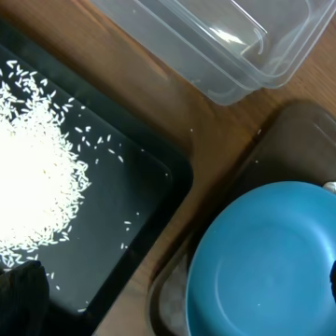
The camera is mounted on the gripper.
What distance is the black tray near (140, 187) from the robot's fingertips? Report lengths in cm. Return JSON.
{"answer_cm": 20.0}

